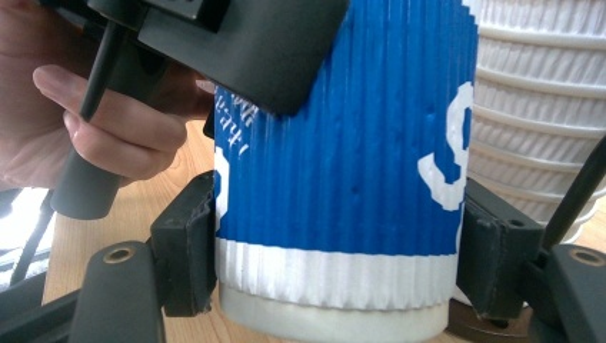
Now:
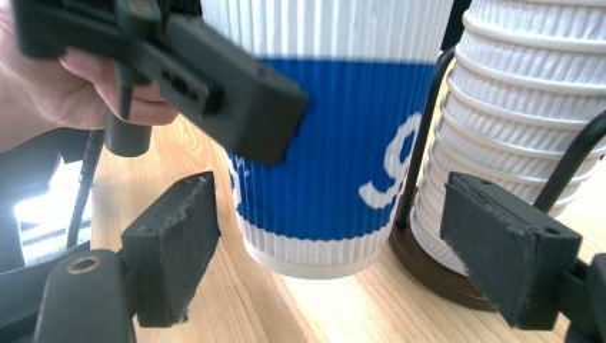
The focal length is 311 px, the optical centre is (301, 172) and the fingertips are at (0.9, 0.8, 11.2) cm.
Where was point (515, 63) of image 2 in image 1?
[524, 64]
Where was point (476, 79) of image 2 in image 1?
[480, 84]
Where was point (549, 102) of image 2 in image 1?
[564, 106]
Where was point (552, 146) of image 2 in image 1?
[568, 157]
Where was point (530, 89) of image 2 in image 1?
[542, 92]
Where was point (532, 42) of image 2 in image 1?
[543, 40]
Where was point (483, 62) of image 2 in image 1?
[488, 65]
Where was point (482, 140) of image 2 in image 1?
[487, 151]
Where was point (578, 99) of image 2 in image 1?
[596, 103]
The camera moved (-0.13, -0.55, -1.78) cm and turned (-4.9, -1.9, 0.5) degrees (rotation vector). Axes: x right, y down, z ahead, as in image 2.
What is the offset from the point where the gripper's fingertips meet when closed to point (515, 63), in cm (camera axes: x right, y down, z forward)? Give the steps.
In image 1: (524, 64)
Lens distortion: small
Corrected for the turn = (524, 64) rotated by (4.9, 1.9, -0.5) degrees = (547, 28)
Shift in y = 28 − 63 = -35 px
Pixels from centre = 28 − 172 = -144 px
Depth = (focal length × move down − pixels from centre × move ahead) ÷ shift = (311 × (-0.55) − (-144) × (-1.78)) ÷ (-35) = (-171.05 − 256.32) ÷ (-35) = -427.37 ÷ (-35) = 12.2 cm
Right of the camera = (x − centre x) × depth ÷ focal length = (515 − 301) × 12.2 ÷ 311 = 8.4 cm
Down from the camera = (y − centre y) × depth ÷ focal length = (63 − 172) × 12.2 ÷ 311 = -4.3 cm
From the fingertips = (right, down, depth) − fingertips = (8.4, -4.3, 12.2) − (0.9, 0.8, 11.2) = (7.5, -5.1, 1.0) cm
Between the fingers? no
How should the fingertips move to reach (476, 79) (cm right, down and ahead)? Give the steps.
In image 1: (480, 84)
Lens distortion: small
Corrected for the turn = (480, 84) rotated by (4.9, 1.9, -0.5) degrees = (499, 51)
Shift in y = 51 − 79 = -28 px
Pixels from centre = 51 − 172 = -121 px
Depth = (focal length × move down − pixels from centre × move ahead) ÷ shift = (311 × (-0.55) − (-121) × (-1.78)) ÷ (-28) = (-171.05 − 215.38) ÷ (-28) = -386.43 ÷ (-28) = 13.8 cm
Right of the camera = (x − centre x) × depth ÷ focal length = (476 − 301) × 13.8 ÷ 311 = 7.8 cm
Down from the camera = (y − centre y) × depth ÷ focal length = (79 − 172) × 13.8 ÷ 311 = -4.1 cm
From the fingertips = (right, down, depth) − fingertips = (7.8, -4.1, 13.8) − (0.9, 0.8, 11.2) = (6.9, -4.9, 2.6) cm
Between the fingers? no
